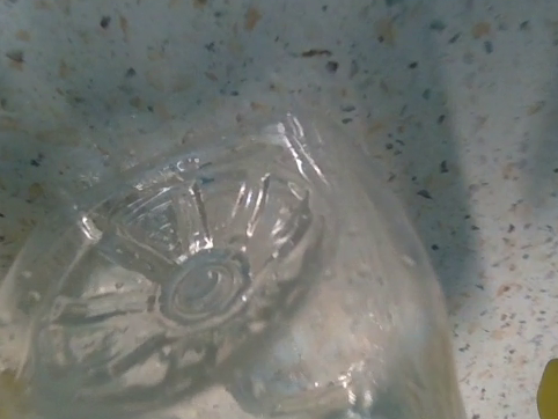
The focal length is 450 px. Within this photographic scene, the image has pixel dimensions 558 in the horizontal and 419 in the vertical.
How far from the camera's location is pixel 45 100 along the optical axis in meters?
0.078

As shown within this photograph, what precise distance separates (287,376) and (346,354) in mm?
17

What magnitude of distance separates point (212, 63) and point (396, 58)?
0.034 meters

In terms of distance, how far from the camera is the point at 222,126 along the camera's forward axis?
85 mm

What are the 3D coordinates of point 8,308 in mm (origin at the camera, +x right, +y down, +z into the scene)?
(-57, 21, 98)

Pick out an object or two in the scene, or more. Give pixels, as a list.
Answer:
- clear plastic bottle (229, 318)

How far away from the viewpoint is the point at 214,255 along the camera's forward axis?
3.99 inches

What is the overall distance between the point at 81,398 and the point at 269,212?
5.3cm

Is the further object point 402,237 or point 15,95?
point 402,237

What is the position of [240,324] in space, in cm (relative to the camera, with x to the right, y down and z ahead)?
(-0.9, 2.8, 11.2)

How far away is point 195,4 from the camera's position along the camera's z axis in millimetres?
73

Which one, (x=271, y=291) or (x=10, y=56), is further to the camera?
(x=271, y=291)

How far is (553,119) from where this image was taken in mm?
97

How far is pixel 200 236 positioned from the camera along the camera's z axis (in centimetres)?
9.8

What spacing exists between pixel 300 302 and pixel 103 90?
2.58 inches

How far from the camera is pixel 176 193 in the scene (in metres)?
0.092

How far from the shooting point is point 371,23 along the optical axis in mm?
79
